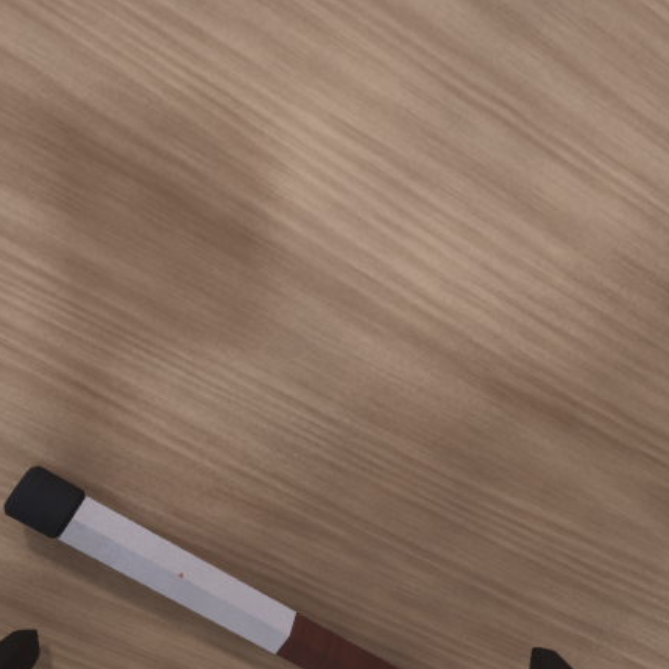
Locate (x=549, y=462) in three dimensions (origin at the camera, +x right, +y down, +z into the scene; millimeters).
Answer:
(44, 26, 129)

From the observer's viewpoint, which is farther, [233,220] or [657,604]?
[657,604]

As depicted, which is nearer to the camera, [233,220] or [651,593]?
[233,220]

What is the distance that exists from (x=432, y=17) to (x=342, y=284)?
4.7 cm

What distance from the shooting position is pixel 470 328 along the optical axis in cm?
12.1

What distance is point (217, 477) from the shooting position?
123 mm

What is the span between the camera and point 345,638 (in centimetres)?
13.4

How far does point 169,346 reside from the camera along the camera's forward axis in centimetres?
11.7

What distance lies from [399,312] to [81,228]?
0.06 m

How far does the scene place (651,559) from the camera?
136 mm

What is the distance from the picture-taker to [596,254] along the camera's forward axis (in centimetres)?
12.0

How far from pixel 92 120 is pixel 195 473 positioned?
0.07m

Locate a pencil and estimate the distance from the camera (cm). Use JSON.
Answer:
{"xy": [225, 599], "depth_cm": 11.9}

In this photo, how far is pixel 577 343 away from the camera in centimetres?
12.4

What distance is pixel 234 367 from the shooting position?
0.389ft

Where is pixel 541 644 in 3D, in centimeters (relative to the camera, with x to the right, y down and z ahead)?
(4.6, 6.9, 13.9)
